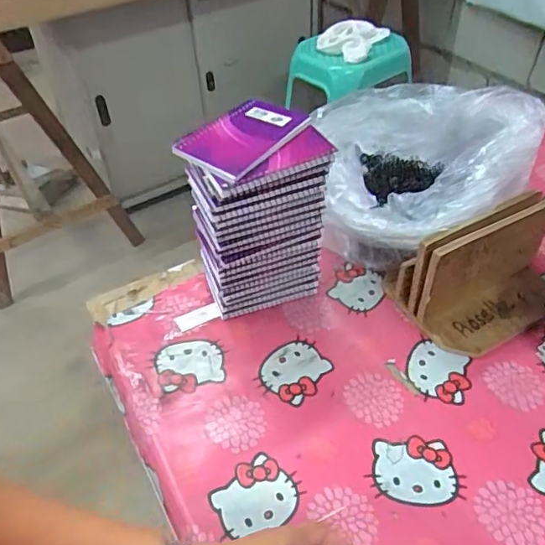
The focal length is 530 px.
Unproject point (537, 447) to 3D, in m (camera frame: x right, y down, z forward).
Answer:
(0.273, 0.180, 0.530)

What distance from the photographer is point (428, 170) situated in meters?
0.767

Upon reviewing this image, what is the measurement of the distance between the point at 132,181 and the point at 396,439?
1.549 meters

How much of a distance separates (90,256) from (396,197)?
1373 millimetres

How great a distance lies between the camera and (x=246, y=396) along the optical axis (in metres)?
0.593

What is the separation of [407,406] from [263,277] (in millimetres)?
226

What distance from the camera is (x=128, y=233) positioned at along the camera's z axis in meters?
1.791

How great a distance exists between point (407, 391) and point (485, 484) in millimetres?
123

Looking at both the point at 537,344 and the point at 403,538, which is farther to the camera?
the point at 537,344

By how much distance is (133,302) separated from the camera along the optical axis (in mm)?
696

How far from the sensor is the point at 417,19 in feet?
6.850

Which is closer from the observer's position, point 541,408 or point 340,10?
point 541,408

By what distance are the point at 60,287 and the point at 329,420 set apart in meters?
1.407

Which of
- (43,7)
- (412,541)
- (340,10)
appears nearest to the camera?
(412,541)

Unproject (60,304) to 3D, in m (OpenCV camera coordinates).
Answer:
(-0.670, 0.103, 1.690)

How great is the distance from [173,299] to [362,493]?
1.114ft

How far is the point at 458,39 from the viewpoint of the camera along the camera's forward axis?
6.708 ft

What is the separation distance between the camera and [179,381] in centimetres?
60.6

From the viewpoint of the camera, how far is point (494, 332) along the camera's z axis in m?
0.630

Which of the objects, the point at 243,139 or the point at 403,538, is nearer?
the point at 403,538

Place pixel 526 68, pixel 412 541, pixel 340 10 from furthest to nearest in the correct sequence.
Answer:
pixel 340 10, pixel 526 68, pixel 412 541

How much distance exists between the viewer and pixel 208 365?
62.3 centimetres

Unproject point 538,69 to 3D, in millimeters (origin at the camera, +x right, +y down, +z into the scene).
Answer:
(933, -712, 1846)
